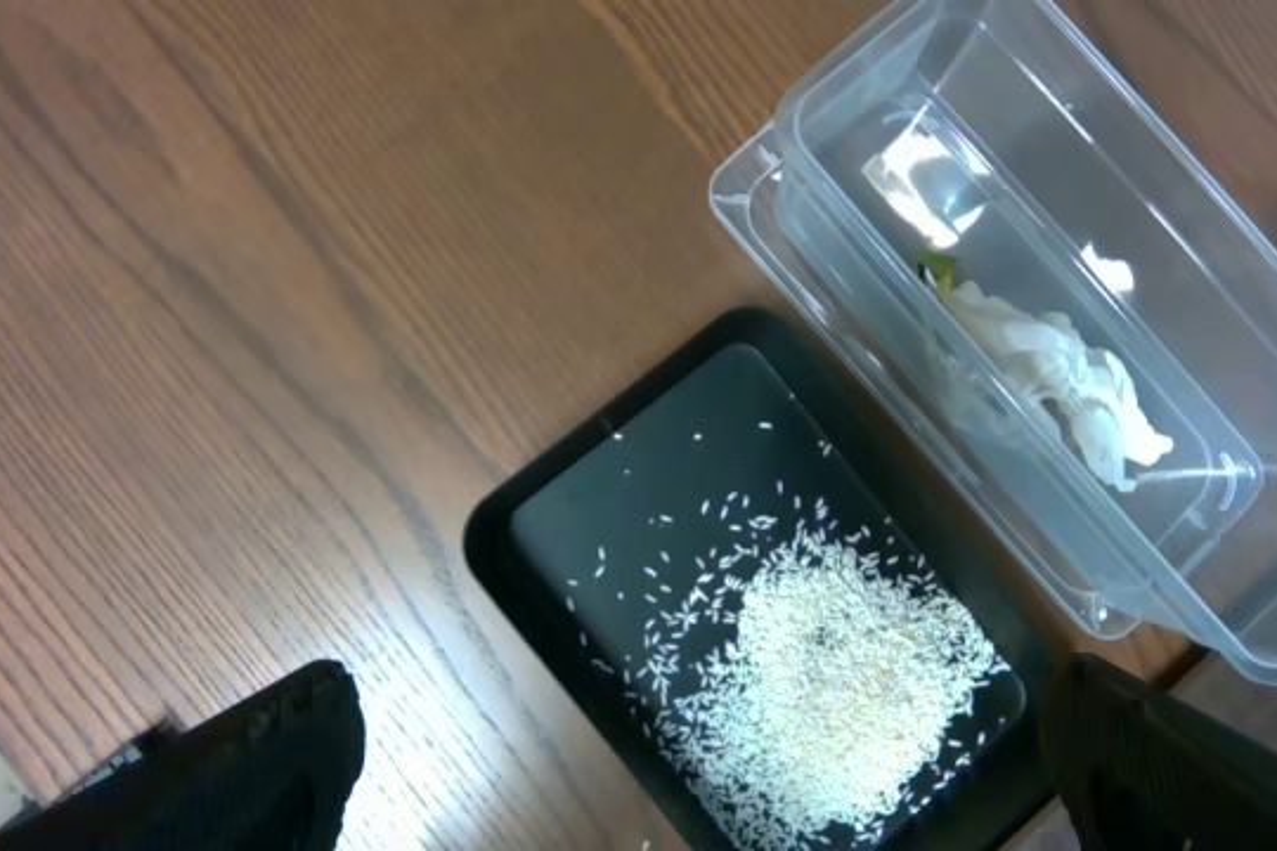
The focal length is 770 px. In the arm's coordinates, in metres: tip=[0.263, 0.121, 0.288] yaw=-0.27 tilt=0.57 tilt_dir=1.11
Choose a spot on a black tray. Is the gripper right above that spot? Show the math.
Black tray: pixel (734, 421)
Spot straight below the gripper: (622, 555)
Error right in the picture ≈ 0.057 m
Error up in the picture ≈ 0.069 m
Picture right, in the arm's axes = (cos(yaw), sin(yaw)) = (cos(-0.27), sin(-0.27)) = (0.964, -0.267)
Picture up, in the arm's axes = (-sin(yaw), cos(yaw)) = (0.267, 0.964)
Move = error right * picture right + error up * picture up = 0.057 * (0.964, -0.267) + 0.069 * (0.267, 0.964) = (0.073, 0.051) m
Target = tip + move = (0.263, 0.121) + (0.073, 0.051) = (0.336, 0.172) m
Length of the move = sqrt(0.073^2 + 0.051^2) = 0.089 m
Lined up (within 0.02 m)? 0.089 >= 0.02, so no
